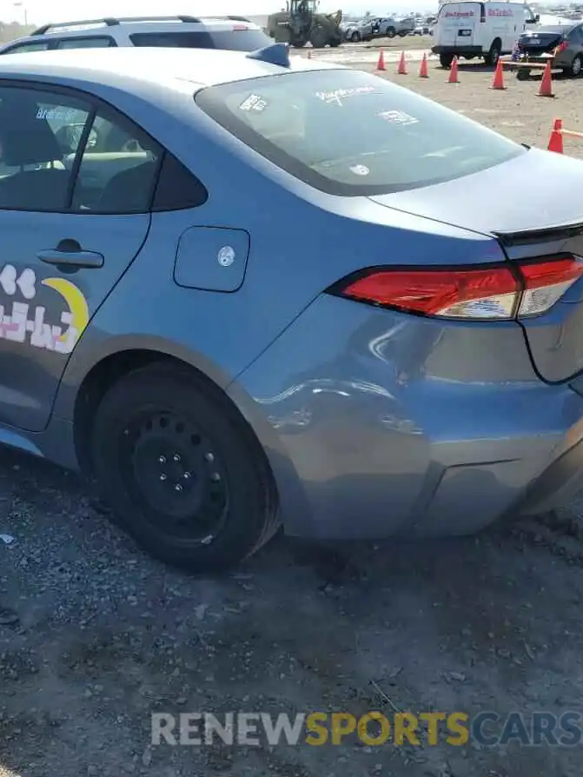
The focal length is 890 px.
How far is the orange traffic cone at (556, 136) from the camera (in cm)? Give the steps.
Edge pixels: (555, 118), (555, 152)
Real span ≈ 36.9 cm
Span in the image = 152 − 118 = 34 px
Depth = focal length × real span ÷ span in the image = 890 × 36.9 ÷ 34 = 965.9 cm
